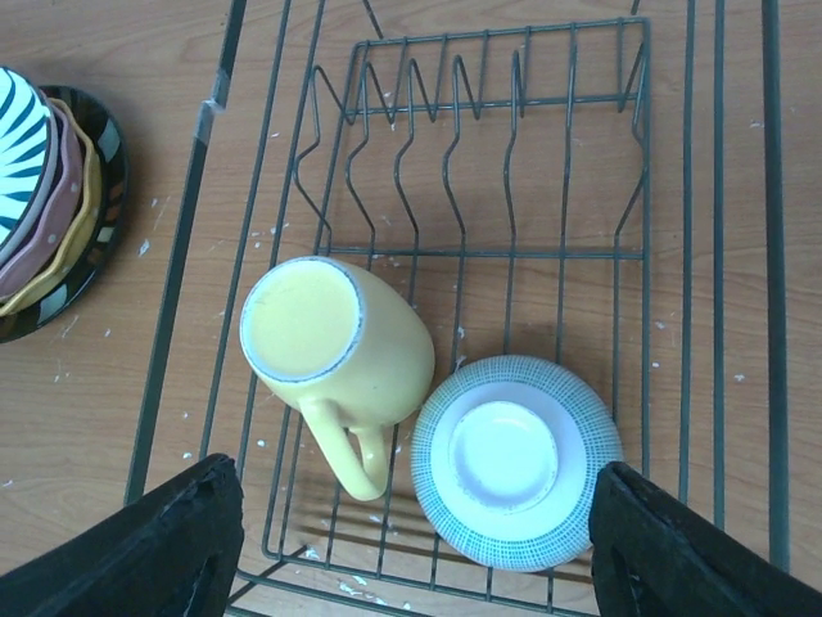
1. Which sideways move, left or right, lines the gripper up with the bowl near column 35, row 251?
left
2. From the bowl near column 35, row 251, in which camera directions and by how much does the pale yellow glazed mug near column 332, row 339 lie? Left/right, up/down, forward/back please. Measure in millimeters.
223 to the right; 51 down; 132 back
